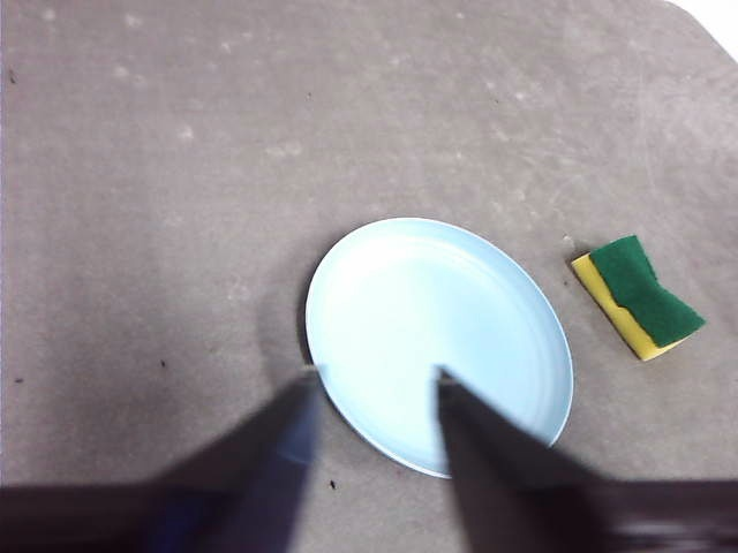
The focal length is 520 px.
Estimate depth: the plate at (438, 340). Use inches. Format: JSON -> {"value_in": 15.1}
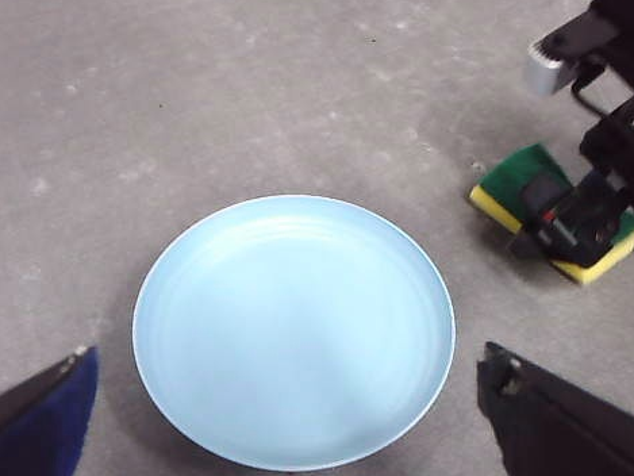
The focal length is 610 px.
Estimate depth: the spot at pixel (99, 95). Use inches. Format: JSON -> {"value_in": 21.9}
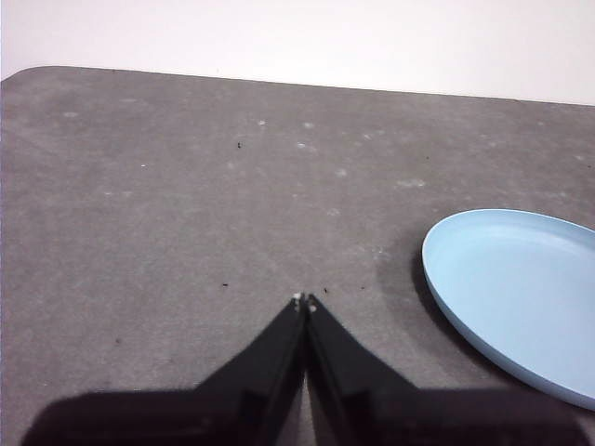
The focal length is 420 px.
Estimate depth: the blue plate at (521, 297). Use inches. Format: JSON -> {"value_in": 12.4}
